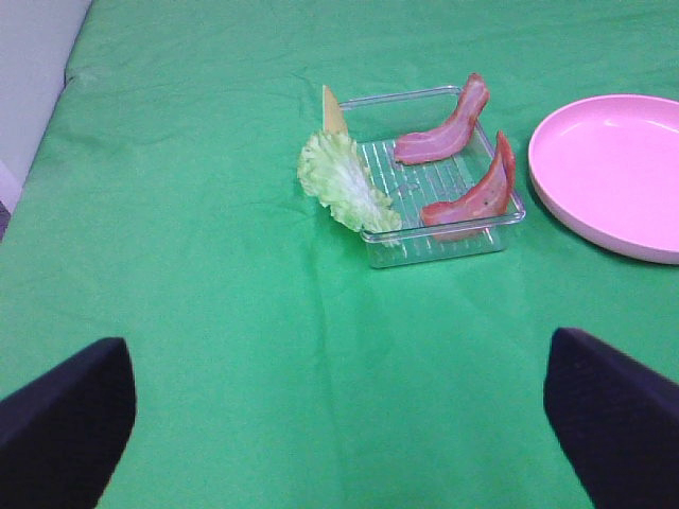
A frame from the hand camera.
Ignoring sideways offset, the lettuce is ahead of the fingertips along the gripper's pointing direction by 0.324 m.
